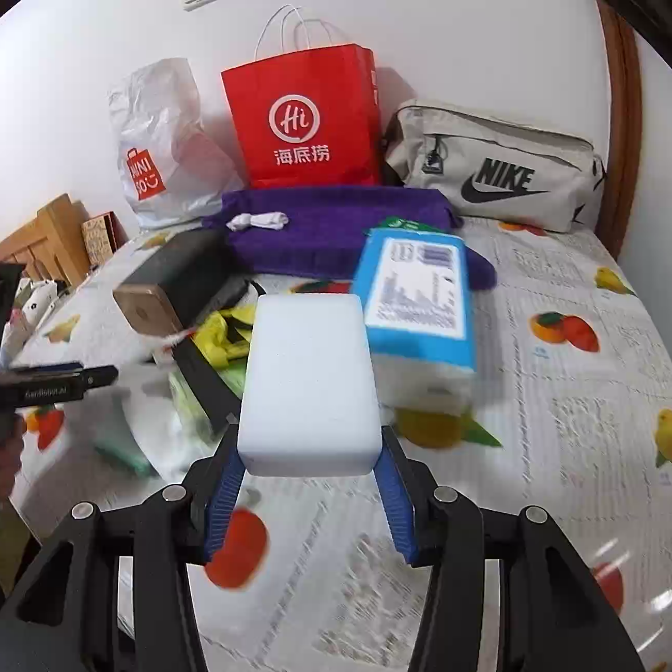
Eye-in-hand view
estimated width of the white sponge block - 4.8 cm
the white sponge block distance to camera - 10.6 cm
camera depth of the wooden headboard located at (49, 246) - 82.4 cm
the wooden headboard located at (49, 246) ↔ the white sponge block located at (310, 418) distance - 126.4 cm
